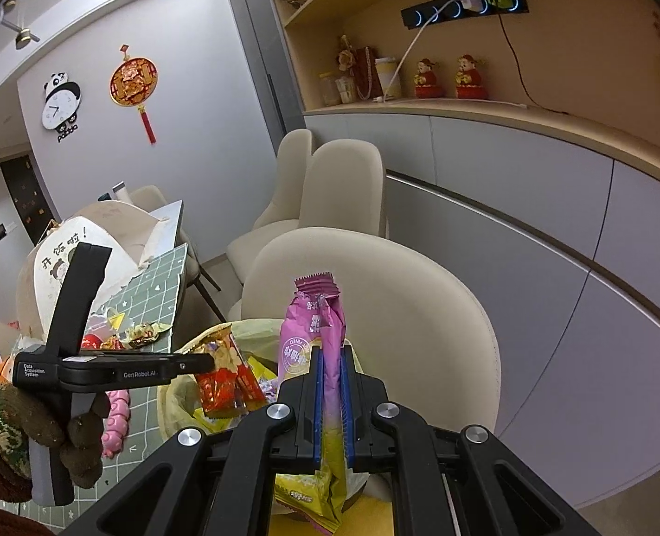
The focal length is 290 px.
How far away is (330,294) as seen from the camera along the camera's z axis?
0.140 metres

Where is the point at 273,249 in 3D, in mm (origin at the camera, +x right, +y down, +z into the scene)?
(-73, -24, 366)

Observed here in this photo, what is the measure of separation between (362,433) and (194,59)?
7.565ft

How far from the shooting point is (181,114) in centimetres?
163.8

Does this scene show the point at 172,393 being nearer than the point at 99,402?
No

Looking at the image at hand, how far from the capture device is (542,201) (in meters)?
0.391

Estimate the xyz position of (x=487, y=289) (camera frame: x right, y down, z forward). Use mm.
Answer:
(376, 46, 612)

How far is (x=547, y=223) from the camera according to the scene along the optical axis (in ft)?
1.301

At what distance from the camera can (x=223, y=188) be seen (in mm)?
2031

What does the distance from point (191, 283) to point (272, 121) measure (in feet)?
3.861

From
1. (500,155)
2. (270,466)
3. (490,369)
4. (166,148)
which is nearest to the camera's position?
(270,466)

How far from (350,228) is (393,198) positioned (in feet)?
0.661

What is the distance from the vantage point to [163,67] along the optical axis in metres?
1.401

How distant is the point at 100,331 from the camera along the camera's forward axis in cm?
38.9

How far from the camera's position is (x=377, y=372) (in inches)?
11.07

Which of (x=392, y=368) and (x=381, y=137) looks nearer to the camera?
(x=392, y=368)

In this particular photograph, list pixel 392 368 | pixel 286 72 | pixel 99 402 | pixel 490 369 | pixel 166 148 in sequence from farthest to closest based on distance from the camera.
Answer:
pixel 166 148
pixel 286 72
pixel 392 368
pixel 490 369
pixel 99 402

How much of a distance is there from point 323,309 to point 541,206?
47.6 centimetres

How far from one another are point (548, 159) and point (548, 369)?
0.445m

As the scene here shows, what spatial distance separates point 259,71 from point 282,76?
0.393 metres

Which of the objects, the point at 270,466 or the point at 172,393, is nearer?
the point at 270,466

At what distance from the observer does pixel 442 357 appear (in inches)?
8.61

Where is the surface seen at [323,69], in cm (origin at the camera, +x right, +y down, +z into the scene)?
(-3.1, -93.0, 111.1)
